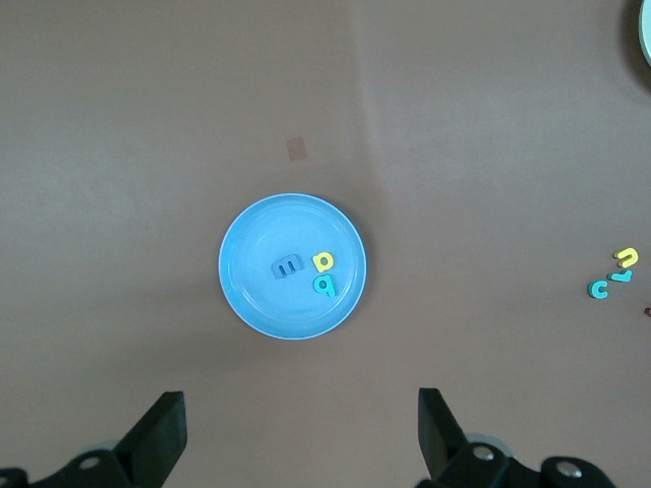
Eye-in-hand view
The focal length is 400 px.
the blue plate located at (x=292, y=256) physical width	19.7 centimetres
